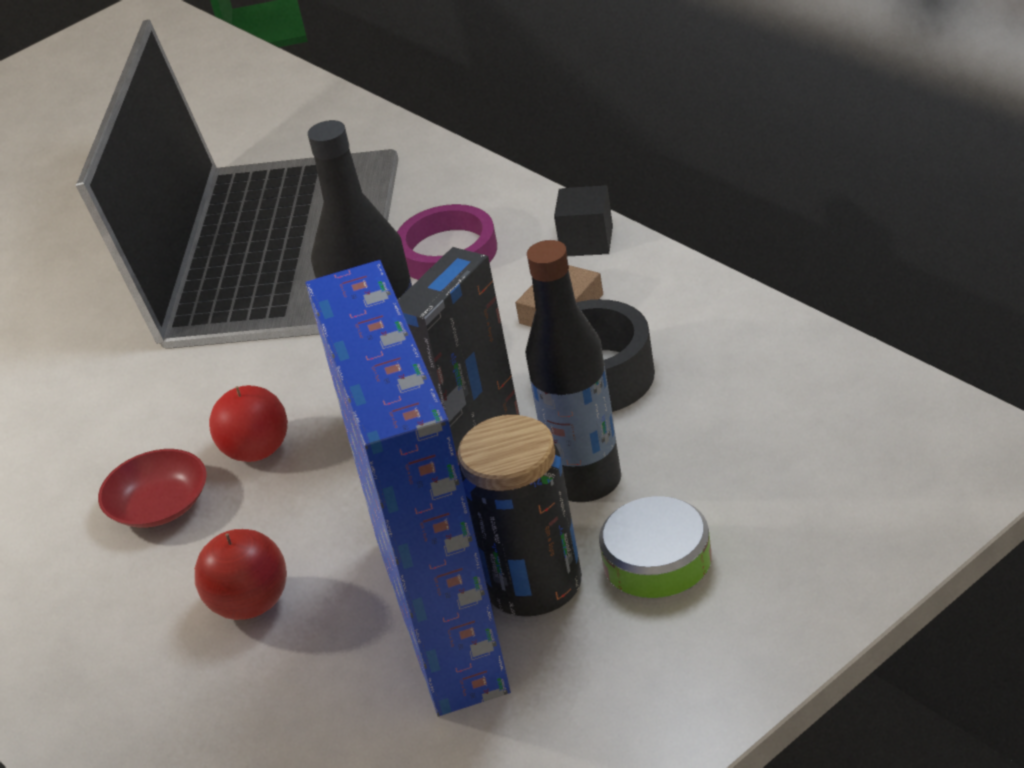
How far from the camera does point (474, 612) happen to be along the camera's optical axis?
1.325 metres

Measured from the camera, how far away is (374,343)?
129.3 cm

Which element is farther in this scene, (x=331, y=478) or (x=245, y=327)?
(x=245, y=327)

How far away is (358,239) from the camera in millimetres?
1495

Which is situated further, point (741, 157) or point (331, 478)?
point (741, 157)

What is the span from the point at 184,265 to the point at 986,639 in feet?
3.236

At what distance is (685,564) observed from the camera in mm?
1416

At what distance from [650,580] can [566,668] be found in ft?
0.305

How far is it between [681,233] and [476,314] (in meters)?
0.695

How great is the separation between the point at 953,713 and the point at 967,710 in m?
0.030

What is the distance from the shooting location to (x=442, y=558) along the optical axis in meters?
1.287

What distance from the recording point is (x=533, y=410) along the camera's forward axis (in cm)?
163.2

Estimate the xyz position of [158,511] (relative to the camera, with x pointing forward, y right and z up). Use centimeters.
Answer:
(159.9, -30.1, -10.9)

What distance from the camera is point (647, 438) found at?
1.581 meters

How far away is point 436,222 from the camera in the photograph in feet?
6.103

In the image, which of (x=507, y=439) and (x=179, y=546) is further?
(x=179, y=546)

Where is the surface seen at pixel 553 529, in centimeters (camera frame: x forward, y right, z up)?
(139.1, 3.1, -10.8)
